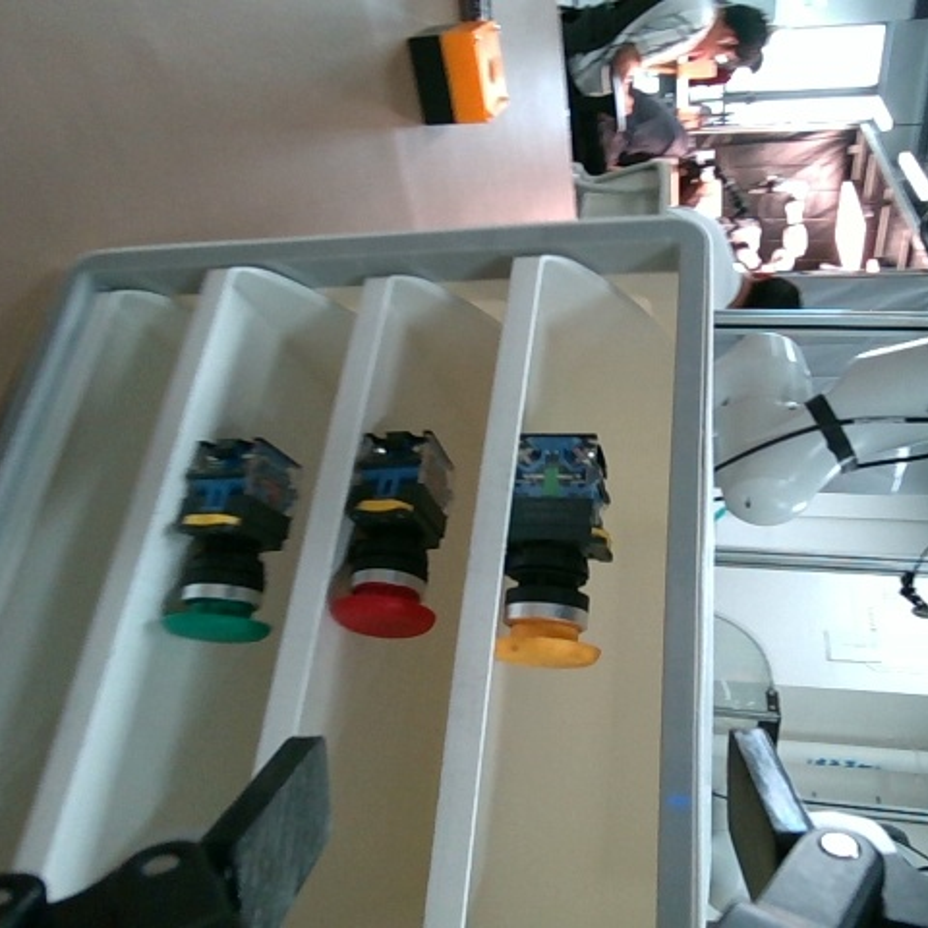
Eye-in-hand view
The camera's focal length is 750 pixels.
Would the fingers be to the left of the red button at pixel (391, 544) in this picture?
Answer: nope
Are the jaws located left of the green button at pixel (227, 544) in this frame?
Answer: nope
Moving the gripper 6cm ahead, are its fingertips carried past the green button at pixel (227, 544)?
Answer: nope
